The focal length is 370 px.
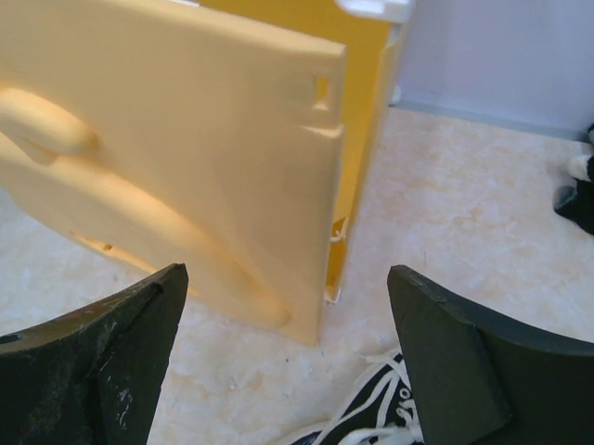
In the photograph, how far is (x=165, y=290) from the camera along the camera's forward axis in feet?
0.412

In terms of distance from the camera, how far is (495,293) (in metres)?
0.413

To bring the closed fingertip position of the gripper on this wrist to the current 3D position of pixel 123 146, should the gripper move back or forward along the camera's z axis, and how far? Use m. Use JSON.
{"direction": "forward", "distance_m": 0.025}

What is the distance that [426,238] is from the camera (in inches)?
17.65

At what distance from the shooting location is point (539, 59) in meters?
0.455

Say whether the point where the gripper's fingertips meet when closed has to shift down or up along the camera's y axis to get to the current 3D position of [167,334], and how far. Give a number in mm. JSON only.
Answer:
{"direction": "down", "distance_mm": 18}

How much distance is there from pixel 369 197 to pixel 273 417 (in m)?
0.284

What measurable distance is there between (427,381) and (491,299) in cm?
35.1

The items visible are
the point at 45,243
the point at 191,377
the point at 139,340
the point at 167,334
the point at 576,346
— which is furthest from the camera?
the point at 45,243

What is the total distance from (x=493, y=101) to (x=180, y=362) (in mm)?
540

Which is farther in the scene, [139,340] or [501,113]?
[501,113]

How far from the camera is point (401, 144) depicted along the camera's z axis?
1.715 ft

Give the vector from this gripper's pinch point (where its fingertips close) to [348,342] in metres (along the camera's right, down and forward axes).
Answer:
(0.059, 0.106, 0.242)

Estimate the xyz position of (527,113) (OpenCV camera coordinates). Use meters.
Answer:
(0.335, -0.163, 0.522)

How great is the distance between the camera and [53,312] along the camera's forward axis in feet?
1.359

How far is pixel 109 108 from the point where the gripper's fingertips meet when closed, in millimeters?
104

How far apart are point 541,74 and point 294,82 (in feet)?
1.671

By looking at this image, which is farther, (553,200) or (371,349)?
(553,200)

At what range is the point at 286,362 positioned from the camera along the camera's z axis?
38.3cm

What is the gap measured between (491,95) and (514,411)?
0.549 metres

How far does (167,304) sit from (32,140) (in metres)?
0.129

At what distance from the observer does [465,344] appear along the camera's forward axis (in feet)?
0.288

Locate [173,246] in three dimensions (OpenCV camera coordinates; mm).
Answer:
(-78, 13, 229)

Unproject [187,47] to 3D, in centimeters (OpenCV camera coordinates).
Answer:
(-3.4, -5.6, 11.3)

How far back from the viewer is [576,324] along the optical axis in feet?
1.291

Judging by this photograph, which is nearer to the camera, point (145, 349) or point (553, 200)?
point (145, 349)

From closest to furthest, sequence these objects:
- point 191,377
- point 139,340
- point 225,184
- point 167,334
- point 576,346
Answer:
1. point 576,346
2. point 139,340
3. point 167,334
4. point 225,184
5. point 191,377
